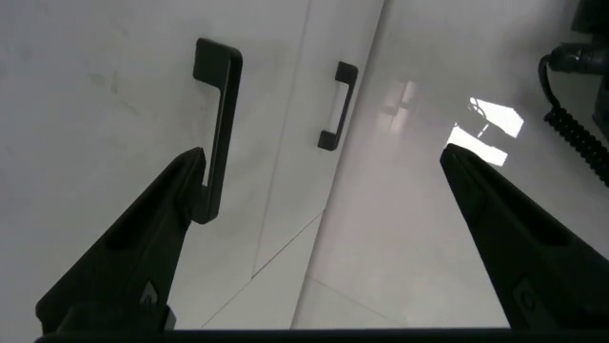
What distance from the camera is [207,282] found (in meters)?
0.26

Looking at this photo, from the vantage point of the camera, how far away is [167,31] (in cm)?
14.8

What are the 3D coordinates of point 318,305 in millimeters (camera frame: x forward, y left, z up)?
(717, -35, -298)

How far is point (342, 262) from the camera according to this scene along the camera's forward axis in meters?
0.67

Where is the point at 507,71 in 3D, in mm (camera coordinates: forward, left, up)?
(465, -306, 154)

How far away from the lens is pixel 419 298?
59.9 centimetres

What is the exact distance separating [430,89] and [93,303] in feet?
1.80

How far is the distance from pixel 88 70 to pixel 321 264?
0.62 m

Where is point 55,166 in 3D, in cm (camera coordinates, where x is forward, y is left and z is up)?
(12.7, 10.1, 0.4)

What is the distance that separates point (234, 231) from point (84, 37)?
0.582ft

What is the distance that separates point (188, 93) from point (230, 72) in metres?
0.03

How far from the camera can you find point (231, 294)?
30.0cm

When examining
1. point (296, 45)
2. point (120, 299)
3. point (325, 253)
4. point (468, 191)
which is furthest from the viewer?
point (325, 253)

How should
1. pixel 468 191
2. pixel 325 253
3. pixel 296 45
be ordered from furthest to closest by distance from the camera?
1. pixel 325 253
2. pixel 296 45
3. pixel 468 191

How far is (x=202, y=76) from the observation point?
0.550ft

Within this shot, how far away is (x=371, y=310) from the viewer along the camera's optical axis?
0.66m

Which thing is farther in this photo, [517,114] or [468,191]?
[517,114]

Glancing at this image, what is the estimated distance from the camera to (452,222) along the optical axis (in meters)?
0.54

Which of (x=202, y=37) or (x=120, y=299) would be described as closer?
(x=120, y=299)

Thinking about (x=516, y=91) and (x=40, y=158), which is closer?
(x=40, y=158)

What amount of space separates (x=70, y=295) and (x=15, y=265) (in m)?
0.09

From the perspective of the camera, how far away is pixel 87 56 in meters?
0.12

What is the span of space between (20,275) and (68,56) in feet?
0.30
